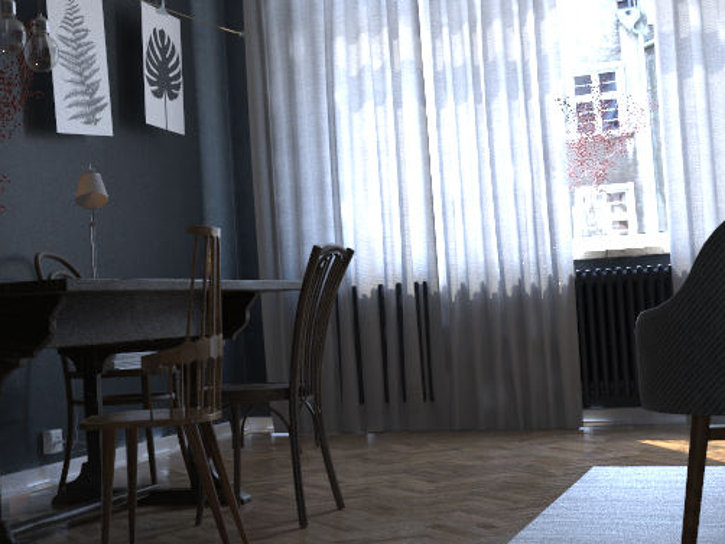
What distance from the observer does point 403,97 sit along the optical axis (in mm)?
6485

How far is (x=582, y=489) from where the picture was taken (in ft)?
13.6

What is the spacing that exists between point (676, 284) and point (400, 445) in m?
1.47

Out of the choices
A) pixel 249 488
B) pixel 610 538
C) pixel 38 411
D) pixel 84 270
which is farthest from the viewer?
pixel 84 270

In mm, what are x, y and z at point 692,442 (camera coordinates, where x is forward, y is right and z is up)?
(2829, 698, -364)

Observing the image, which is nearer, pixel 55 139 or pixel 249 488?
pixel 249 488

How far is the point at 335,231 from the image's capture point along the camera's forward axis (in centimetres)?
654

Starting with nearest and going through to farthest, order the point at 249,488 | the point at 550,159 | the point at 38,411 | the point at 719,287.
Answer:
1. the point at 719,287
2. the point at 249,488
3. the point at 38,411
4. the point at 550,159

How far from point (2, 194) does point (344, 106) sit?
227cm

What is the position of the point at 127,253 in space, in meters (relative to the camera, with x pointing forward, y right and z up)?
(5.72, -1.06, 0.08)

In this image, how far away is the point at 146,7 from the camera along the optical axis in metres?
5.83

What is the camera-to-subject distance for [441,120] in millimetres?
6344

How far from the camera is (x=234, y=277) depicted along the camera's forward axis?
6.86m

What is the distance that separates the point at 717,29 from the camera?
598 cm

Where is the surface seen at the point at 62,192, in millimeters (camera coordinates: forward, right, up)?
(5219, -1241, 330)

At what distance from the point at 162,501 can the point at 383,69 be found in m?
2.98

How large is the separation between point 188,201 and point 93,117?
113cm

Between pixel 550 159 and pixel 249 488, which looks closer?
pixel 249 488

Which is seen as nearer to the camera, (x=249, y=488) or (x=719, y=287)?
(x=719, y=287)

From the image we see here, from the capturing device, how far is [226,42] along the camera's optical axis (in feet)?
22.8

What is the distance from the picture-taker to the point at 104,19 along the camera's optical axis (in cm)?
567

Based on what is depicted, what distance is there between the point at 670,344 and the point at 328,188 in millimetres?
3961

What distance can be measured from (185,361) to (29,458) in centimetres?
199
